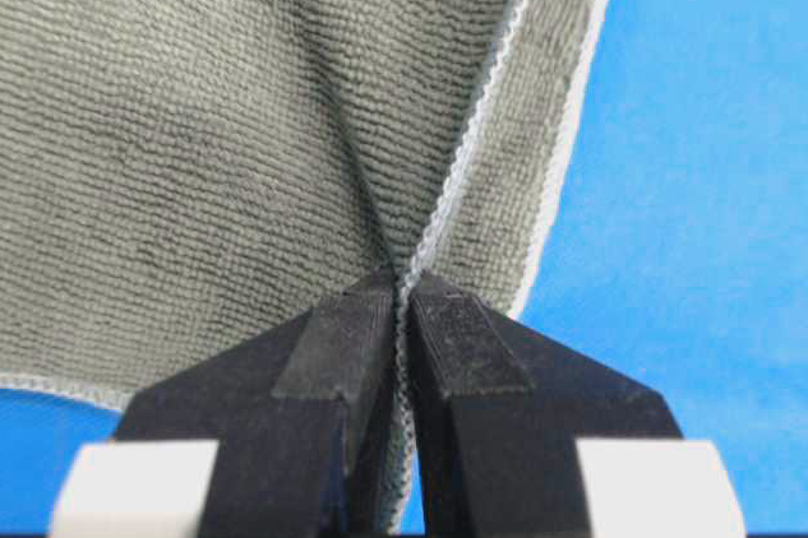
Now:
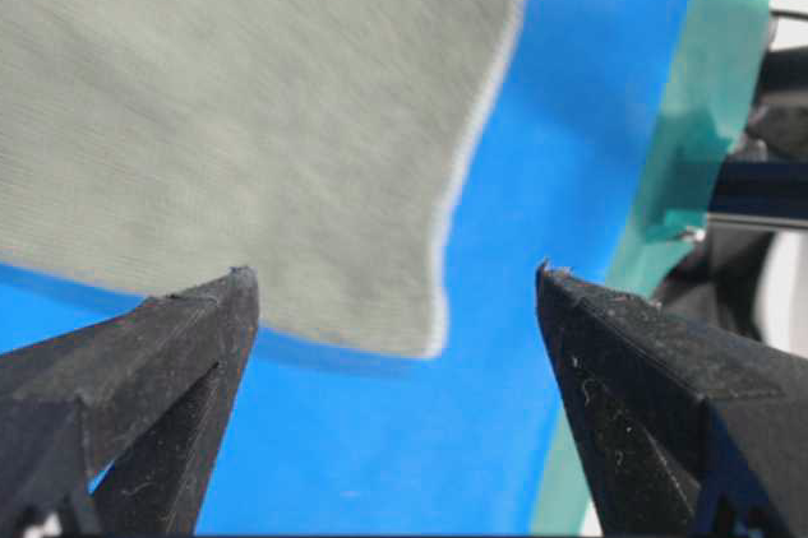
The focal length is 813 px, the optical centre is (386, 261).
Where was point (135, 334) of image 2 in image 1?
on the gripper
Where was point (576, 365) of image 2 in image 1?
on the gripper
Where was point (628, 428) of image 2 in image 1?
on the gripper
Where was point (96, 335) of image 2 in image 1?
on the gripper
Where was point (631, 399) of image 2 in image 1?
on the gripper
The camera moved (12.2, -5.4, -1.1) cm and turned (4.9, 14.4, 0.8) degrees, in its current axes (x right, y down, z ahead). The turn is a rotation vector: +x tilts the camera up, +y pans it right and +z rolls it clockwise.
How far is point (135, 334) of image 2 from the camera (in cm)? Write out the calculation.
Same point in image 1: it moves with the camera, so can't triangulate
Estimated depth: about 10.7 cm
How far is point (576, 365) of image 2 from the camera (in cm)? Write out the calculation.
Same point in image 1: it moves with the camera, so can't triangulate
Estimated depth: about 13.5 cm
